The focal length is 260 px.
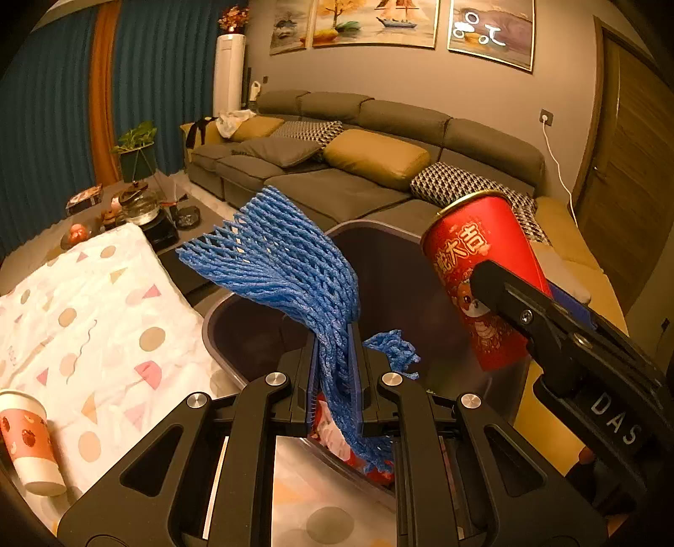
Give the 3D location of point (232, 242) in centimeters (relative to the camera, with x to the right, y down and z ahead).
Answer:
(-5.9, -1.5, 14.2)

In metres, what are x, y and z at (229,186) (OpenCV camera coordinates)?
(-0.753, -0.588, 1.678)

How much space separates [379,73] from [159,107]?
237.1cm

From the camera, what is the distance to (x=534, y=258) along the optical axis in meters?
0.105

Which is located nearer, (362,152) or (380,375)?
(380,375)

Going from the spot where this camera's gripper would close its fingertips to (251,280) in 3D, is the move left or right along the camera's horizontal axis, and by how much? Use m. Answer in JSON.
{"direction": "left", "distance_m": 0.041}

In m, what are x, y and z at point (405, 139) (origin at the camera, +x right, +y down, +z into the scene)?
(0.478, -0.856, 1.520)

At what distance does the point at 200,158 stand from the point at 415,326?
223.1 cm

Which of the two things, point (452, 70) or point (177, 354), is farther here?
point (452, 70)

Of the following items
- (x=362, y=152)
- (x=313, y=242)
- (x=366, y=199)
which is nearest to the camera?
(x=313, y=242)

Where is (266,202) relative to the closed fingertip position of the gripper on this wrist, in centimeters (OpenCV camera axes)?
(-4.2, -7.6, 2.5)

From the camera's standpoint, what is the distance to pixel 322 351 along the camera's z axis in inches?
4.09

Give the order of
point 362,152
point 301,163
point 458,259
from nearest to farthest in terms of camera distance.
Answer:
1. point 458,259
2. point 362,152
3. point 301,163

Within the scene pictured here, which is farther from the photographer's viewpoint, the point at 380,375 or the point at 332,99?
the point at 332,99

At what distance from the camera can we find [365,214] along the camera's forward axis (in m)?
1.127

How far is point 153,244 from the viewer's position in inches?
26.66

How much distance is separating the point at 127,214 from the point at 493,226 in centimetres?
89.4

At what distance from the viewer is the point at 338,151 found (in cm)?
153.3

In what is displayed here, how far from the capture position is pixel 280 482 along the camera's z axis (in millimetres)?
127

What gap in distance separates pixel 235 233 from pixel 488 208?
0.142 metres

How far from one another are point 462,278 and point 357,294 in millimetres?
55

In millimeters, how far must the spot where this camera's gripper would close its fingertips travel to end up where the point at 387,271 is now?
198

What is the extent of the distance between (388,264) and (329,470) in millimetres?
236

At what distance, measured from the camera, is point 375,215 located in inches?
43.22

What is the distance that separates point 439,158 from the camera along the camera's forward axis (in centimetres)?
143.3

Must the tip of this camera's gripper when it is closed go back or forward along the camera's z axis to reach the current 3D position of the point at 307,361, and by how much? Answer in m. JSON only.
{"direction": "back", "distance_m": 0.040}

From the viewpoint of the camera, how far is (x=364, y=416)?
0.066 metres
